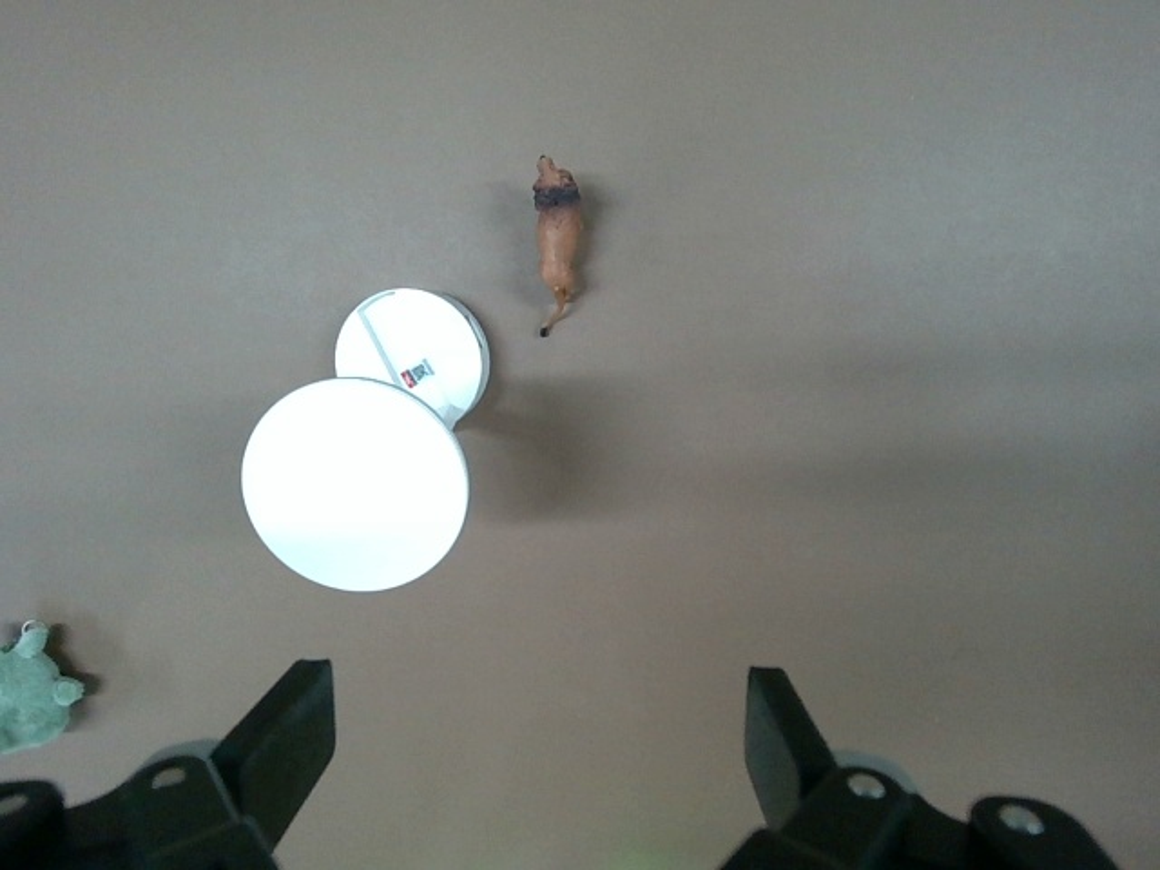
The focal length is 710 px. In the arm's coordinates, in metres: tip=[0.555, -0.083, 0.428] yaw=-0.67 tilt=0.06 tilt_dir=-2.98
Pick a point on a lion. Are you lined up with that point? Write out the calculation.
Lion: at (557, 238)
Spot straight below the gripper: (595, 447)
Offset right in the image: about -0.023 m
Offset up in the image: about 0.161 m
Image right, in the arm's axes = (cos(yaw), sin(yaw)) = (cos(-0.67), sin(-0.67)) = (0.784, -0.621)
Image up, in the arm's axes = (-sin(yaw), cos(yaw)) = (0.621, 0.784)
Move = offset right * image right + offset up * image up = -0.023 * (0.784, -0.621) + 0.161 * (0.621, 0.784) = (0.082, 0.141) m
New position = tip + move = (0.555, -0.083) + (0.082, 0.141) = (0.637, 0.058) m
Length of the move = sqrt(0.082^2 + 0.141^2) = 0.163 m
Lined up (within 0.02 m)? 0.163 >= 0.02, so no
